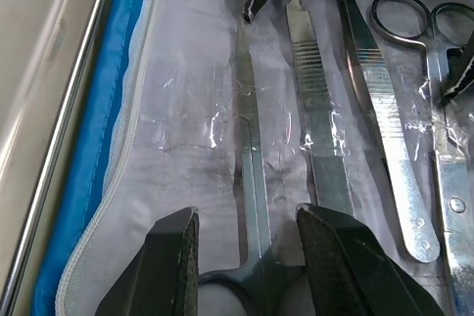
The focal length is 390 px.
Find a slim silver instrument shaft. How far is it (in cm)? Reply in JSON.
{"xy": [327, 169], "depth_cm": 11.5}
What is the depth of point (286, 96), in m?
0.128
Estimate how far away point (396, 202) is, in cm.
10.9
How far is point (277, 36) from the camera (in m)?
0.143
